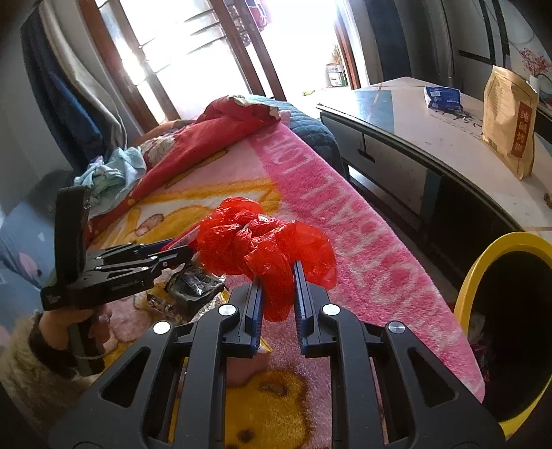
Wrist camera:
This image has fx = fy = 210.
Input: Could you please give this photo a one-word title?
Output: Clutter
Input: Checking: how far is pixel (x=356, y=167) from my camera right now in mm?
Output: ~862 millimetres
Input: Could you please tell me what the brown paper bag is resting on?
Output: The light-coloured countertop
Input: Camera-to-pixel (x=139, y=378) range in mm?
Output: ~46 millimetres
Input: Could you tell me how far apart the crinkled red plastic bag seen at (x=262, y=242) and pixel (x=113, y=305) really are in mm?
Output: ~305 millimetres
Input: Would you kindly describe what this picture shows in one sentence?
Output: A gripper holds a crinkled red plastic bag above a bed with a pink and yellow patterned cover, beside a counter and a yellow-rimmed bin.
Input: How far away does the crinkled red plastic bag seen at (x=262, y=242) sit from the point where this was shot in mm?
Output: ~108 millimetres
